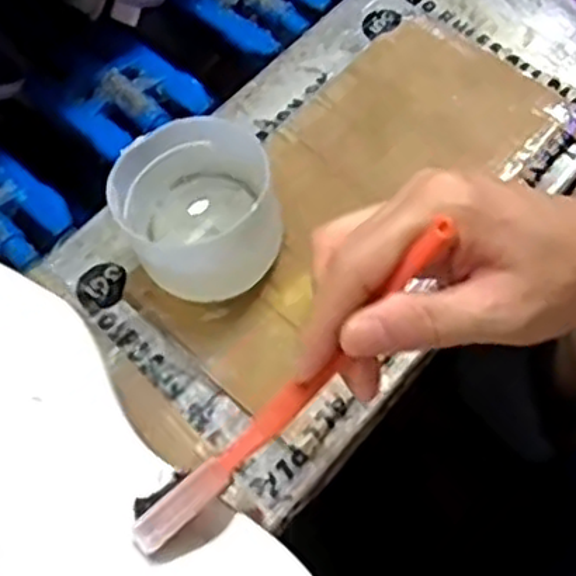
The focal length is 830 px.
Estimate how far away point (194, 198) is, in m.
0.48
